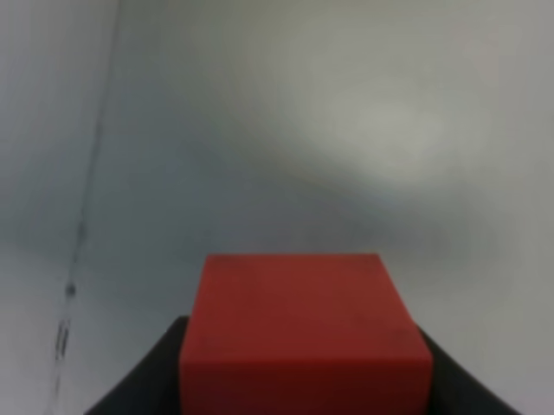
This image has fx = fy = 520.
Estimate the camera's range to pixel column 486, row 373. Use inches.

7.5

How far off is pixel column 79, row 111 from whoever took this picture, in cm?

17.1

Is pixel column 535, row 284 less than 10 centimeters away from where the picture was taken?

no

